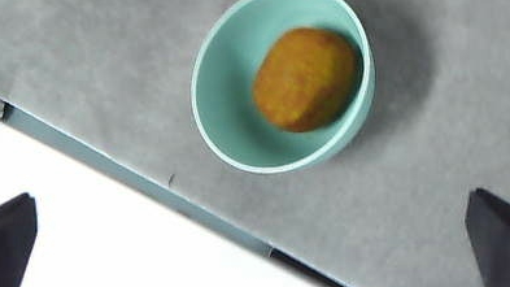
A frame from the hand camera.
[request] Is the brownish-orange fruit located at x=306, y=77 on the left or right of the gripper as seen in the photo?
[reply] right
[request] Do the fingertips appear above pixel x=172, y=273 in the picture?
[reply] yes
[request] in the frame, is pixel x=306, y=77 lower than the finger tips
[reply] no
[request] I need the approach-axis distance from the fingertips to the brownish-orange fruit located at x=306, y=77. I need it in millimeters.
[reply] 223 mm
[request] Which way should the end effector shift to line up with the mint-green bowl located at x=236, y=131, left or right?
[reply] left
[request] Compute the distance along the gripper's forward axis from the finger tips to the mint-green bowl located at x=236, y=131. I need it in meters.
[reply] 0.233 m
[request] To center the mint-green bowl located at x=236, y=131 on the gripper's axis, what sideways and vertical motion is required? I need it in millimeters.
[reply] left: 10 mm, down: 103 mm
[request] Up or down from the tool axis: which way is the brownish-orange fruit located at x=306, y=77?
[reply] down
